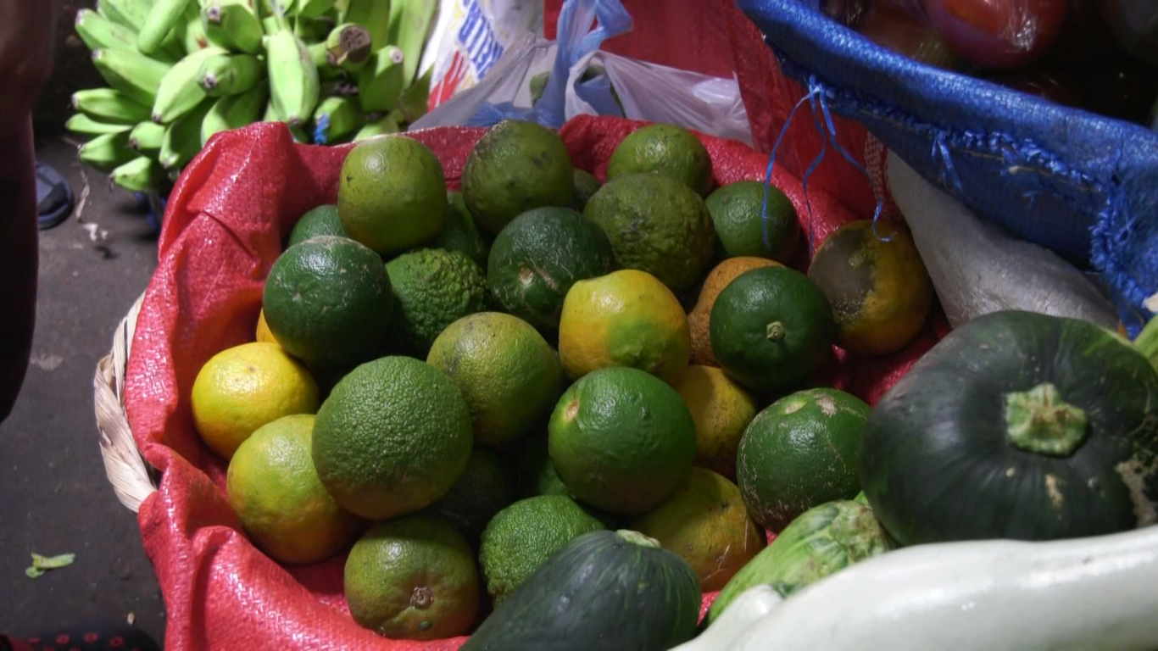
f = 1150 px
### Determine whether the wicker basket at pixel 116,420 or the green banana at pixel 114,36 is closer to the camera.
wicker basket

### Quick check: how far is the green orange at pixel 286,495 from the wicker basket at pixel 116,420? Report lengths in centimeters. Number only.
12.0

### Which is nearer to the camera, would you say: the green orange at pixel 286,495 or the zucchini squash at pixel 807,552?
zucchini squash

